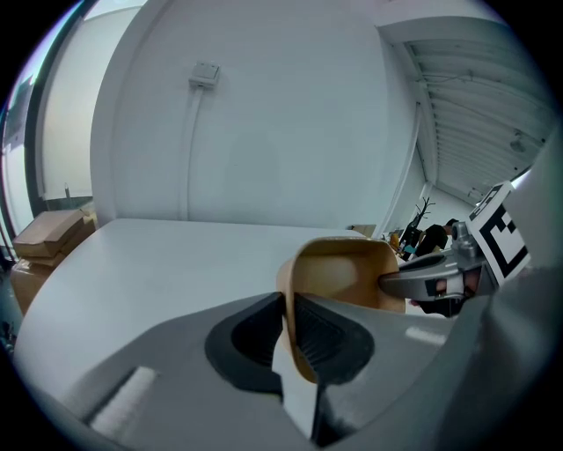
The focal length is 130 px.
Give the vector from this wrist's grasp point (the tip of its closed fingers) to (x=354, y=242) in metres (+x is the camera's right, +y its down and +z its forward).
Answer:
(0.071, -0.036, 0.029)

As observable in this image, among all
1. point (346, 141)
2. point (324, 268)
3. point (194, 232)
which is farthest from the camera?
point (346, 141)

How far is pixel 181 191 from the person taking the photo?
37.8 centimetres

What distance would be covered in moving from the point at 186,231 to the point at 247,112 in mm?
439

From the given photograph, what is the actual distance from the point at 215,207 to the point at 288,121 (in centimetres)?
43.3

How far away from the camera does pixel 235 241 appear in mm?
373

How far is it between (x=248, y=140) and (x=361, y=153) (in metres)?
0.692

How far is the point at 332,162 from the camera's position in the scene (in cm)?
62.7

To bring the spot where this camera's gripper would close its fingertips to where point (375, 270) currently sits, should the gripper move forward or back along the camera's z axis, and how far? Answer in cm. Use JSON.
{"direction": "forward", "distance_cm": 4.7}

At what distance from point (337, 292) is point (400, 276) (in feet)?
0.260

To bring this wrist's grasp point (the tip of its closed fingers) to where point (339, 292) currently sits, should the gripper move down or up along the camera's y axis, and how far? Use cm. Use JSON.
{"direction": "down", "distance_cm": 2.6}

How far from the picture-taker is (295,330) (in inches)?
3.61

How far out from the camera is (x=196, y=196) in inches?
16.27

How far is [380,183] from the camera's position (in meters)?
0.981

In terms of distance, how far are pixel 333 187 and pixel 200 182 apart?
656mm

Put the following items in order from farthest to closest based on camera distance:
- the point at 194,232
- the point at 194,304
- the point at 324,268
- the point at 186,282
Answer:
the point at 194,232
the point at 186,282
the point at 194,304
the point at 324,268

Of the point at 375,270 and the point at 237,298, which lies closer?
the point at 375,270

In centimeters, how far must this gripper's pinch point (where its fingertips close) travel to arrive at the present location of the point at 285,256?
26.5

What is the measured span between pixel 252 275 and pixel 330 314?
24.6cm

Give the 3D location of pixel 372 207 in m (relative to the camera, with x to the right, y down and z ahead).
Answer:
(0.816, -0.181, 1.079)

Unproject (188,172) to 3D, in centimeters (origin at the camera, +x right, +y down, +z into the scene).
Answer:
(-31.4, -18.2, 36.4)

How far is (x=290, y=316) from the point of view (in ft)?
0.304

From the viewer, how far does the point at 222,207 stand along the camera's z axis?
1.562ft

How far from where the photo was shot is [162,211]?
36.7 centimetres

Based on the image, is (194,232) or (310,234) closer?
(194,232)

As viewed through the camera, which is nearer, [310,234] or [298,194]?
[310,234]

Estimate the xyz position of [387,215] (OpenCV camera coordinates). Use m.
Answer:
(1.274, -0.145, 1.383)
